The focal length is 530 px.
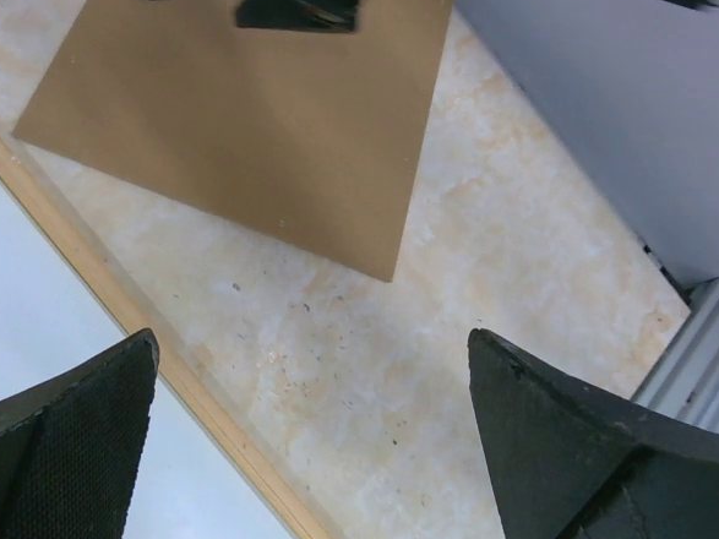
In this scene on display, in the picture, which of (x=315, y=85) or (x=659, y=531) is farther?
(x=315, y=85)

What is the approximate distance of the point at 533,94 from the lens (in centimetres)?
58.8

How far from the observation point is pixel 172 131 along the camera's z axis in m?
0.401

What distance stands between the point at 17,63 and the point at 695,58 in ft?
1.903

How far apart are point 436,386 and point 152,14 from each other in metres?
0.384

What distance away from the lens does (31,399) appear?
0.292 ft

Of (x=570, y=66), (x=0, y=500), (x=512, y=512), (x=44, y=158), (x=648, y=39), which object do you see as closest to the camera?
(x=0, y=500)

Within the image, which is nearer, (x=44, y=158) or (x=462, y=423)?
(x=44, y=158)

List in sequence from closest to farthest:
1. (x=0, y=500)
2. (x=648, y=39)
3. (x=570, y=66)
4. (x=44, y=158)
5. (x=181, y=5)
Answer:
(x=0, y=500), (x=44, y=158), (x=181, y=5), (x=648, y=39), (x=570, y=66)

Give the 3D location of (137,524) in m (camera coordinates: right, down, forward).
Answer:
(-0.139, 0.161, 0.318)

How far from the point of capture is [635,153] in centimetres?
60.1

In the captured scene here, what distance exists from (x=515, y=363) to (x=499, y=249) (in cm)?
39.8

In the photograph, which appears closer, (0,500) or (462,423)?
(0,500)

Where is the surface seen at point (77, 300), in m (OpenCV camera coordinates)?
(-0.188, 0.021, 0.337)

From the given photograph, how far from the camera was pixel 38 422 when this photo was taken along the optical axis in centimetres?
8.0

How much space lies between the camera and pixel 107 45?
0.398 m

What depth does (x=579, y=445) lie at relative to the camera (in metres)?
0.090

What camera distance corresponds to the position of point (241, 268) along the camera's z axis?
0.395 metres

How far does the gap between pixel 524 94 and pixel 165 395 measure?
46.6 cm

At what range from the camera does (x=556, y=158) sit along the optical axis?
568 mm

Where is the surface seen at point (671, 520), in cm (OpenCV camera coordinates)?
(3.8, 3.1, 6.8)

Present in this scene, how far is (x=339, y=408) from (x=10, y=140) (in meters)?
0.306

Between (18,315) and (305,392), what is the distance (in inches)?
7.92
